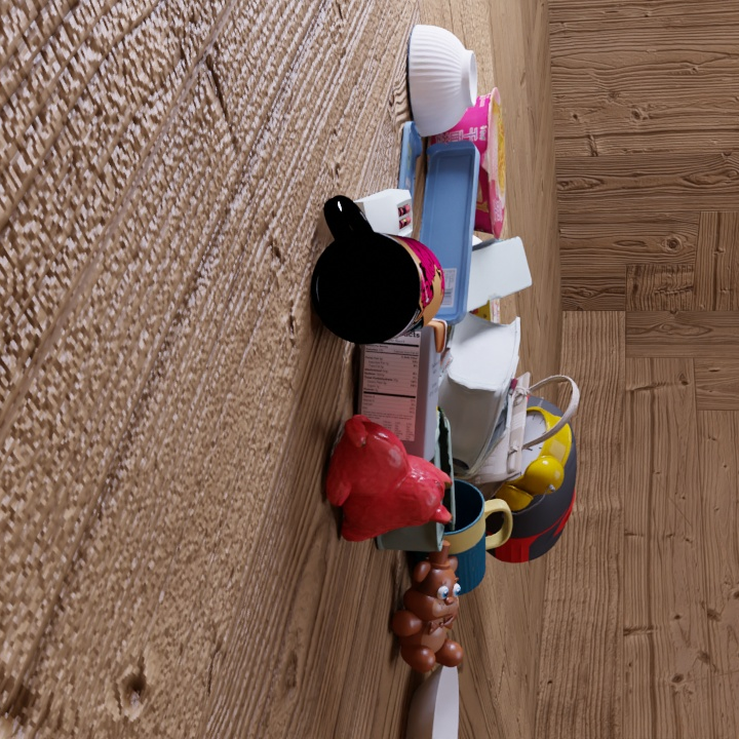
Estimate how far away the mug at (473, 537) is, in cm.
103.7
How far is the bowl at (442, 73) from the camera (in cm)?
103.0
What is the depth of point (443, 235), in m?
0.93
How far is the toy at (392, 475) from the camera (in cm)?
74.4
